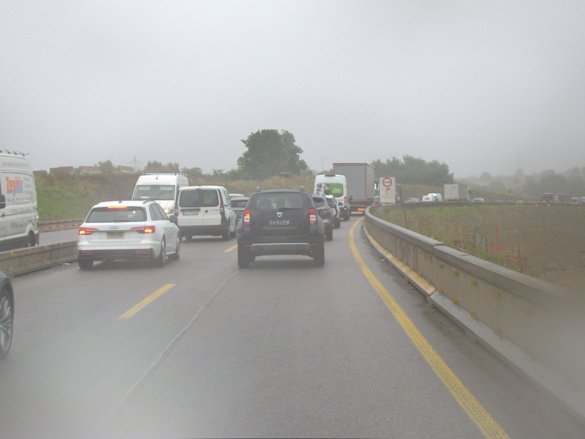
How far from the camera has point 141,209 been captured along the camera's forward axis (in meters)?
25.3

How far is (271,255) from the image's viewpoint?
994 inches

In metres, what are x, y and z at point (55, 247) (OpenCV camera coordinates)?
(-5.01, 0.59, 26.41)

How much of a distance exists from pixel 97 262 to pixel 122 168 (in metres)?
1.96

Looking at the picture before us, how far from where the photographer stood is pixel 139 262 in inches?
990

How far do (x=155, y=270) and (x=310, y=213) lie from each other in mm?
3323

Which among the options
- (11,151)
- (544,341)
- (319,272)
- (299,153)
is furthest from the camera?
(299,153)

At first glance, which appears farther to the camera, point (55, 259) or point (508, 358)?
point (55, 259)

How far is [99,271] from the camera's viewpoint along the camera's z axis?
82.5 feet

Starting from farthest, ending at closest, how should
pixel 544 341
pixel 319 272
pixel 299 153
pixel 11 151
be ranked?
pixel 299 153 → pixel 11 151 → pixel 319 272 → pixel 544 341

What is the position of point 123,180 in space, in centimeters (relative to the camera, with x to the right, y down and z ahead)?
(-339, -77, 2515)

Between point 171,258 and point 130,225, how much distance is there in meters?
1.21

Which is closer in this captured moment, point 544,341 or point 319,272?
point 544,341

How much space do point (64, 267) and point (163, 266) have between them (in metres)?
2.77

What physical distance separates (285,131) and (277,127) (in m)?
0.19

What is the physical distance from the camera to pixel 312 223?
25.0 meters

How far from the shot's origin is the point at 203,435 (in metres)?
8.02

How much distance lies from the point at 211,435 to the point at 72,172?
1769 centimetres

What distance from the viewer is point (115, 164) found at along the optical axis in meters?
25.2

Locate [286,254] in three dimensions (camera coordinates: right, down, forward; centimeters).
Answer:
(-13, 71, 2579)

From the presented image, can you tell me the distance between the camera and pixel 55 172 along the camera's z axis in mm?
25133

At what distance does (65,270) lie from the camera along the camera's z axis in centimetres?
2509

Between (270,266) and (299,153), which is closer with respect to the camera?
(270,266)
